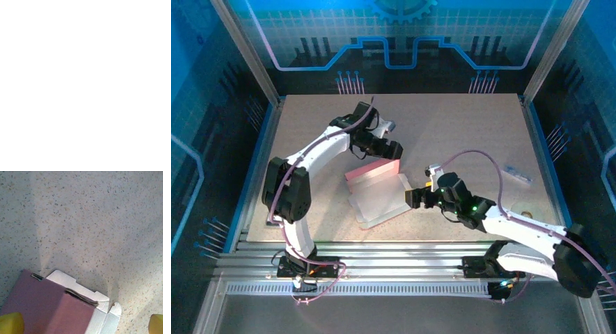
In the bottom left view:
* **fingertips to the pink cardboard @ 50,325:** 2.1 centimeters
